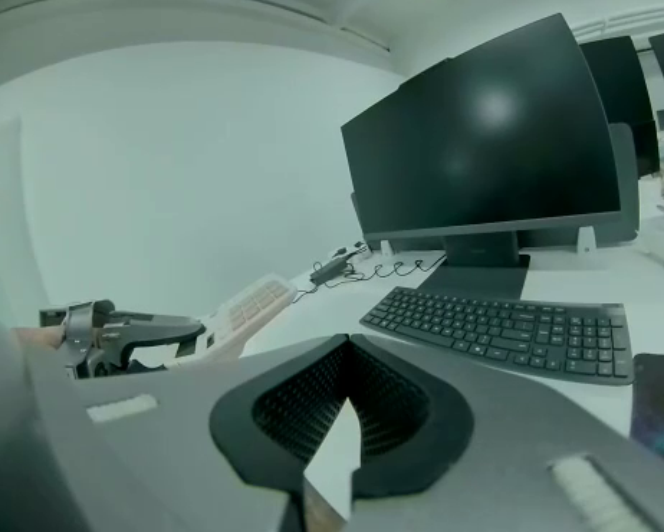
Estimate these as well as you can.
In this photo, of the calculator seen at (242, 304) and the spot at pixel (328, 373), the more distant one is the calculator seen at (242, 304).
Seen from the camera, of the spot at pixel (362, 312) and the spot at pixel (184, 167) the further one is the spot at pixel (184, 167).
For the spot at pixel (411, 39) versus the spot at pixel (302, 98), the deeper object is the spot at pixel (411, 39).
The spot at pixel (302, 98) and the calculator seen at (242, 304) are 181.2 cm apart.
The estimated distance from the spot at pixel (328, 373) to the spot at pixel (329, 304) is 45.0 cm.
